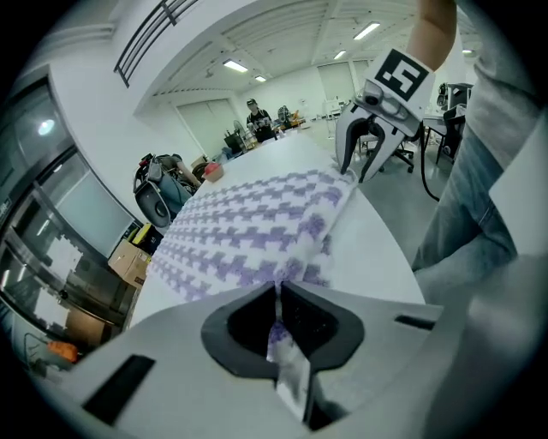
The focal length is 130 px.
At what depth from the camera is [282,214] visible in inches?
8.87

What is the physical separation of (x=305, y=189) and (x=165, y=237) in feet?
1.665

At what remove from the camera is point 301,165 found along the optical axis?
0.330m

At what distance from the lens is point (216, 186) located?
1.616 ft

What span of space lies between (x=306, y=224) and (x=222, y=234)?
173mm

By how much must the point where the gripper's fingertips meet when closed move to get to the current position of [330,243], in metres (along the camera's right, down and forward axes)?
(0.062, -0.019, 0.048)

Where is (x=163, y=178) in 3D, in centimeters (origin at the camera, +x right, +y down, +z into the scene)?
(-115.2, -39.1, 104.5)

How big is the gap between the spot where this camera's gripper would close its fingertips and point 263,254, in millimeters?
78

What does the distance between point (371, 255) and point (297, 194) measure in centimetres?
16.6

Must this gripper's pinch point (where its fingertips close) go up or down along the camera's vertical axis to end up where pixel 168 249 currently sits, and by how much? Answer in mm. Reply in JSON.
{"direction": "down", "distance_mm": 44}

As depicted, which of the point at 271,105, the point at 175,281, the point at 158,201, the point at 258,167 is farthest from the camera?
the point at 271,105

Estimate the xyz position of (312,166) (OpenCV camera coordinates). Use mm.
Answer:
(90, -124, 301)

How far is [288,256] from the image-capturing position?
16.5 centimetres

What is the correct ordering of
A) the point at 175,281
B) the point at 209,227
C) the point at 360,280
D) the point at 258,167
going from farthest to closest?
the point at 258,167 > the point at 209,227 > the point at 175,281 > the point at 360,280

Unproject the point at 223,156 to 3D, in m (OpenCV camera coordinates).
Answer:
(-1.683, -1.948, 3.775)

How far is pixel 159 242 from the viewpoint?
5.783 feet

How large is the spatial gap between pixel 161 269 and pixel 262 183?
0.358m

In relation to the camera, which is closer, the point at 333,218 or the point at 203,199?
the point at 333,218

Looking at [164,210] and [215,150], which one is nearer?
[164,210]

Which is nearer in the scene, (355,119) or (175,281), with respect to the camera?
(355,119)

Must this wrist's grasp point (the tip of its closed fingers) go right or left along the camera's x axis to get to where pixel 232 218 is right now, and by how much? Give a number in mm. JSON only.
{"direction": "left", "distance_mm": 106}

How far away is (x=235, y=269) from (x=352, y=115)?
0.970 feet

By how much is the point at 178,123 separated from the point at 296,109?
521.8 cm

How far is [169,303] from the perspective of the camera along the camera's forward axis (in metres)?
0.180

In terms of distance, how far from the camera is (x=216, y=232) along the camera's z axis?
26.7cm

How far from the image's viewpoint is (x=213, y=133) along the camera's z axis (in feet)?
12.611

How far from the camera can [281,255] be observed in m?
0.170
